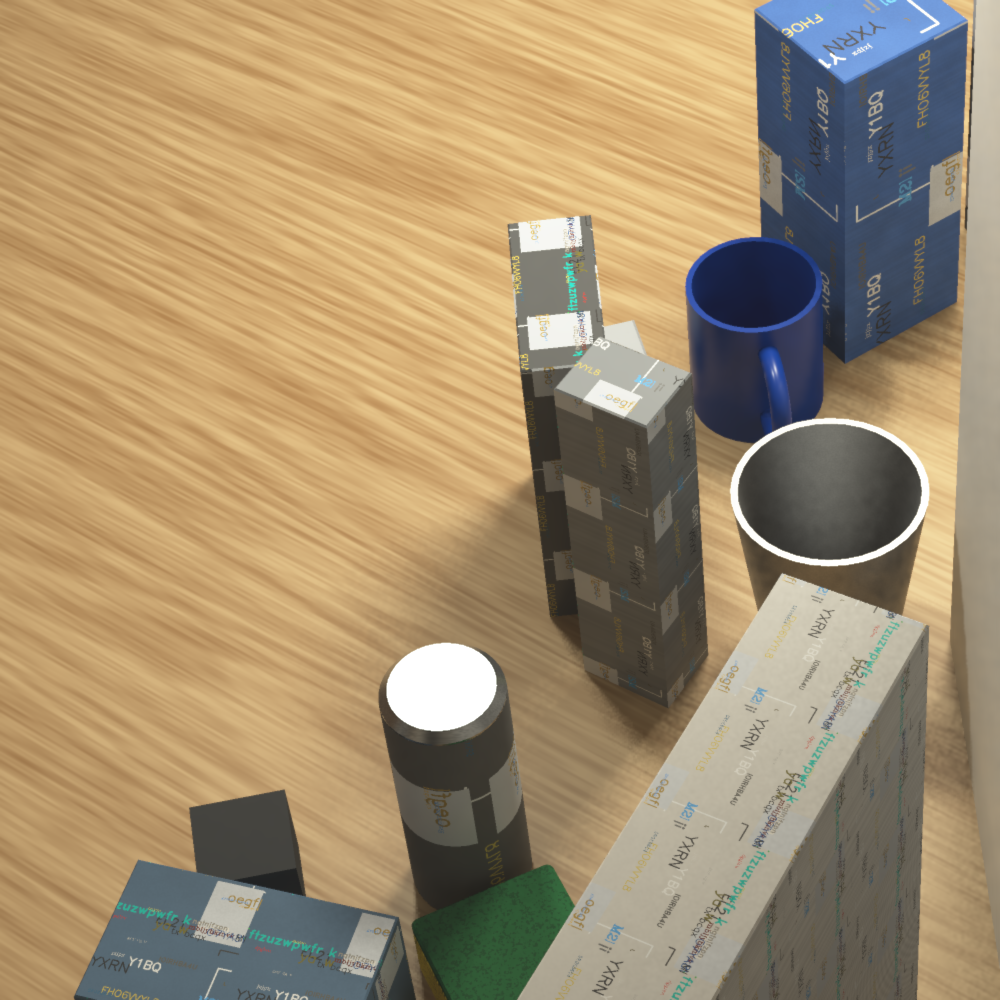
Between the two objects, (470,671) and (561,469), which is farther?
(561,469)

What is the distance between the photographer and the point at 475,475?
1.432 m

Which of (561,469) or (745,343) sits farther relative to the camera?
(745,343)

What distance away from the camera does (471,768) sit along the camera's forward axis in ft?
3.856

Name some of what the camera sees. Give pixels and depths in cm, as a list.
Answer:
- can (455, 770): 117.3 cm
- box (864, 155): 136.3 cm

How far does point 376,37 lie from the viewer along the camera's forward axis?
166.8 centimetres

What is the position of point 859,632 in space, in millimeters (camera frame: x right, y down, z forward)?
(121, 45, 971)

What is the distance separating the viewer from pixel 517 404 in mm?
1462

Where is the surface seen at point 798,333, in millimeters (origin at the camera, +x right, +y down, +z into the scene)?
(143, -80, 1381)

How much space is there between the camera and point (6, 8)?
1.717 m

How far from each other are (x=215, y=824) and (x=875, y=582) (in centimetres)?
30.6

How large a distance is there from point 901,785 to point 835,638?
7.1 centimetres

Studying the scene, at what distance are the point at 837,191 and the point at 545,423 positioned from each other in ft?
0.699

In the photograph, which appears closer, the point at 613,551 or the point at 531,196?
the point at 613,551

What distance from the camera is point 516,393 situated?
1.467 metres

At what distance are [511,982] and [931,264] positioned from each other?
460 mm

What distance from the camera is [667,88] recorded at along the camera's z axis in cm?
161.5

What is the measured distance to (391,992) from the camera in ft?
3.903
